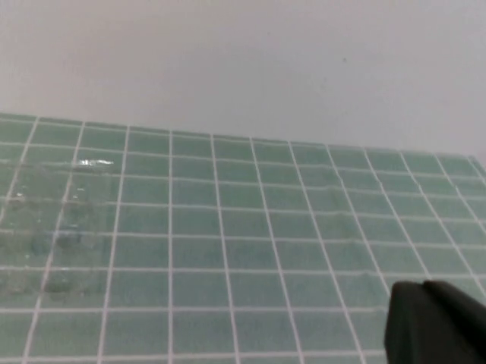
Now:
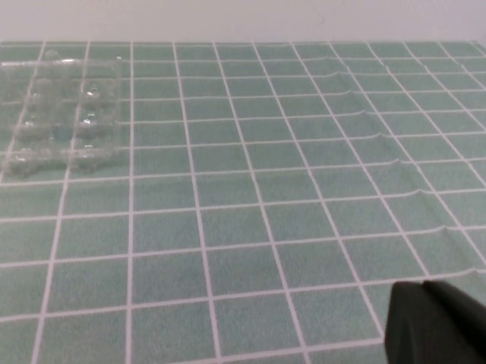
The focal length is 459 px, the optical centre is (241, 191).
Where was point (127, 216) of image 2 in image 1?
[94, 363]
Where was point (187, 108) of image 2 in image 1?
[174, 219]
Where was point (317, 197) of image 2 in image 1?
[295, 351]
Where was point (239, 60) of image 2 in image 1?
[235, 160]
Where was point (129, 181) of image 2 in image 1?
[102, 315]
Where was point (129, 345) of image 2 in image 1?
out of view
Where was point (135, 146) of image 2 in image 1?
[114, 267]
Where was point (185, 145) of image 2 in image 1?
[167, 269]
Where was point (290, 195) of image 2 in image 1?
[268, 345]
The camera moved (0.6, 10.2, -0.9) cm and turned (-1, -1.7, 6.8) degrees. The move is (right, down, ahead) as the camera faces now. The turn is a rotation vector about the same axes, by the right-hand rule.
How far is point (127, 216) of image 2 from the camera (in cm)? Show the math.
Match in image 1: (94, 363)
Lens distortion: small
Corrected for the turn = (94, 363) rotated by (1, 1.7, -6.8) degrees = (130, 368)
Shift in y = 368 − 216 = 152 px
Pixels from centre = 368 − 191 = 177 px
Depth = (focal length × move down − pixels from centre × move ahead) / shift = (459 × 10.2 − 177 × (-0.9)) / 152 = (4681.8 − (-159.3)) / 152 = 4841.1 / 152 = 31.8 cm
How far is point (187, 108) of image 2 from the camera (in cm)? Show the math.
Match in image 1: (174, 219)
Lens distortion: small
Corrected for the turn = (174, 219) rotated by (1, 1.7, -6.8) degrees = (191, 218)
Shift in y = 218 − 108 = 110 px
Pixels from centre = 218 − 191 = 27 px
Depth = (focal length × move down − pixels from centre × move ahead) / shift = (459 × 10.2 − 27 × (-0.9)) / 110 = (4681.8 − (-24.3)) / 110 = 4706.1 / 110 = 42.8 cm
